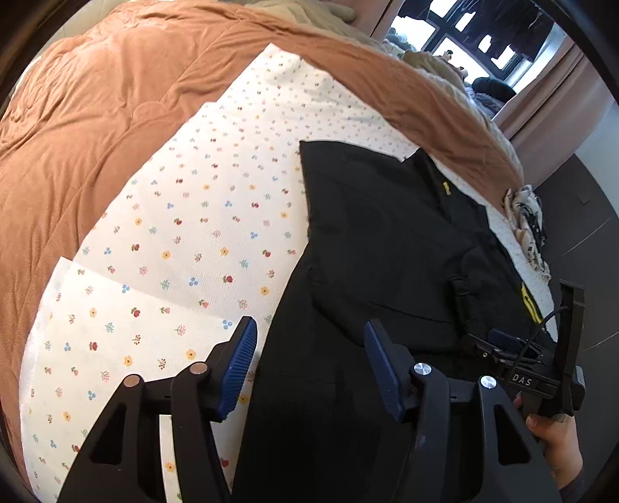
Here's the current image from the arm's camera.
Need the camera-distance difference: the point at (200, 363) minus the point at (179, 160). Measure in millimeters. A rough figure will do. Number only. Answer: -135
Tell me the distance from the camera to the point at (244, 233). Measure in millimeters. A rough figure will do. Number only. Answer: 201
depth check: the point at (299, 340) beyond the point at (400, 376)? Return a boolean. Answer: True
